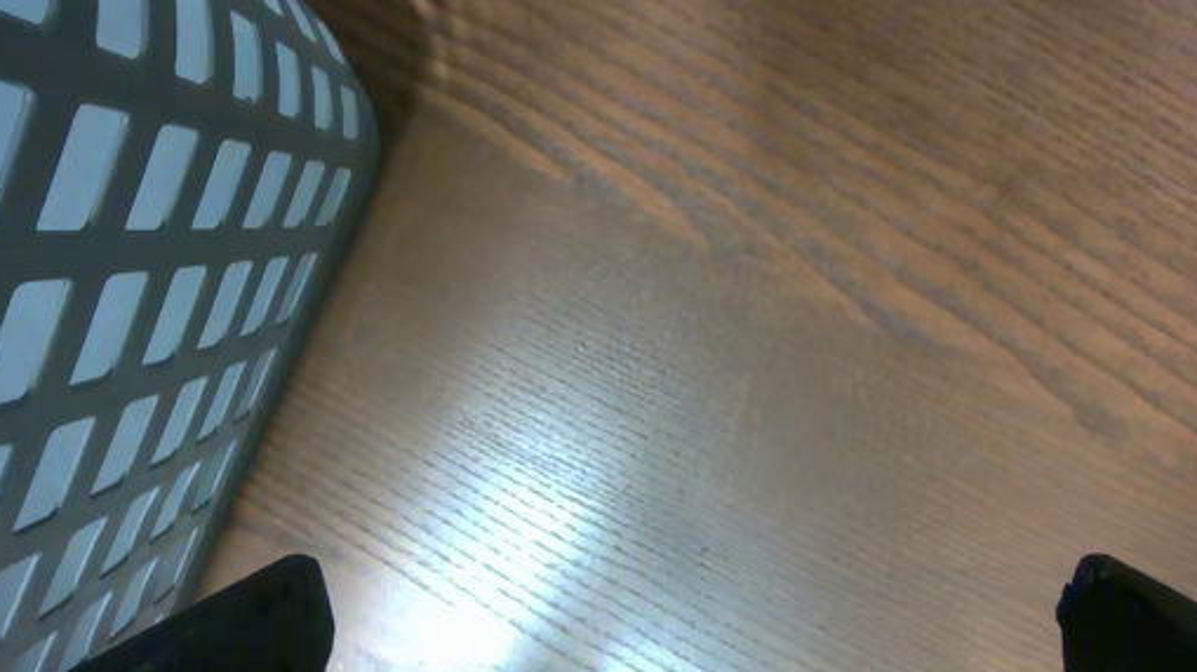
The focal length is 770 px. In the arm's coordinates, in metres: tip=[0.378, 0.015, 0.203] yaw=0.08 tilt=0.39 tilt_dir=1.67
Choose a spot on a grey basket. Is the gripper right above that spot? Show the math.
Grey basket: at (156, 132)
Where the gripper would land: (691, 377)
Error right in the image ≈ -0.109 m
Error up in the image ≈ 0.069 m
Image right, in the arm's axes = (cos(yaw), sin(yaw)) = (cos(0.08), sin(0.08)) = (0.997, 0.080)
Image up, in the arm's axes = (-sin(yaw), cos(yaw)) = (-0.080, 0.997)
Move = error right × image right + error up × image up = -0.109 × (0.997, 0.080) + 0.069 × (-0.080, 0.997) = (-0.114, 0.060) m
New position = tip + move = (0.378, 0.015) + (-0.114, 0.060) = (0.264, 0.075) m
Length of the move = √((-0.114)² + 0.060²) = 0.129 m
Lined up (within 0.02 m)? 0.129 ≥ 0.02, so no
